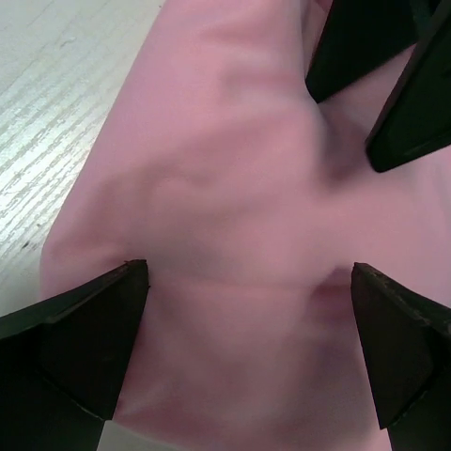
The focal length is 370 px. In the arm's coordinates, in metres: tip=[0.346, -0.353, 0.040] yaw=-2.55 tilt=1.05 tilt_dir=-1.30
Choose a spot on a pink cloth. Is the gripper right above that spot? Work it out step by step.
Pink cloth: pixel (239, 188)
Going straight down, the gripper lands at: (246, 270)
Error right in the image ≈ -0.003 m
Error up in the image ≈ 0.033 m
Image right, in the arm's axes = (cos(yaw), sin(yaw)) = (cos(-2.55), sin(-2.55)) = (-0.830, -0.558)
Image up, in the arm's axes = (-sin(yaw), cos(yaw)) = (0.558, -0.830)
Move = error right * image right + error up * image up = -0.003 * (-0.830, -0.558) + 0.033 * (0.558, -0.830) = (0.021, -0.026) m
Goal = tip + move = (0.346, -0.353) + (0.021, -0.026) = (0.367, -0.379) m
Distance to move = sqrt(0.021^2 + (-0.026)^2) = 0.033 m
Lined up (within 0.02 m)? 0.033 >= 0.02, so no
